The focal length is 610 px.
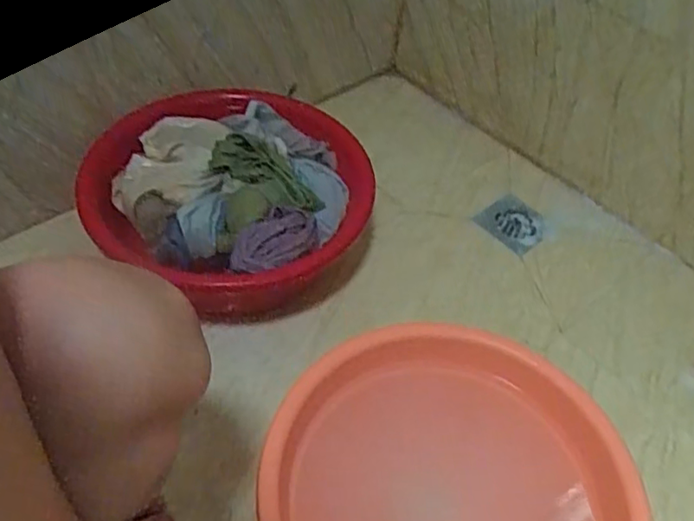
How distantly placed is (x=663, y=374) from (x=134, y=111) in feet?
2.664

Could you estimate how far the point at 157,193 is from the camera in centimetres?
78.4

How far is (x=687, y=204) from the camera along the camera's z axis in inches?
37.23

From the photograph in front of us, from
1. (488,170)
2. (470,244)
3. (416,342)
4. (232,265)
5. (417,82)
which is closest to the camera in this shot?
(416,342)

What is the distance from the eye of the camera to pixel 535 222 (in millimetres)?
988

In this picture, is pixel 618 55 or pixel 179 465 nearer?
pixel 179 465

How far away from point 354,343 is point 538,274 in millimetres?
381

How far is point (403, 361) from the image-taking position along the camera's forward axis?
2.174 ft

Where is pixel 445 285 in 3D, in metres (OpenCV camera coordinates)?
(0.140, 0.035, 0.865)

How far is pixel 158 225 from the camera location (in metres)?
0.765

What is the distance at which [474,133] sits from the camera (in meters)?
1.133

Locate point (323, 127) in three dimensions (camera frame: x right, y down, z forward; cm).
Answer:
(-3.6, -20.0, 91.6)

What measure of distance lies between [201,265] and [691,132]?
71.5cm

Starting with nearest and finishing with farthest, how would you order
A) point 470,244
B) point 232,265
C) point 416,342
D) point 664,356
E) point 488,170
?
1. point 416,342
2. point 232,265
3. point 664,356
4. point 470,244
5. point 488,170

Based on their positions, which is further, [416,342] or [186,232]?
[186,232]

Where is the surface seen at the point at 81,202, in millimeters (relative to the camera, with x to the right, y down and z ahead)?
(-354, -77, 813)

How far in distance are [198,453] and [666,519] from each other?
0.519 metres

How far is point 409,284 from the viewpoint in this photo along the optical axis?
0.865 m

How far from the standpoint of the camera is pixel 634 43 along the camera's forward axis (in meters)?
0.850

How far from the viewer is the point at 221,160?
825mm

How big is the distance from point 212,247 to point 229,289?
0.234ft

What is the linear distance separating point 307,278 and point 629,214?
613 millimetres

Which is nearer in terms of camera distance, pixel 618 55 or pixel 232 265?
pixel 232 265
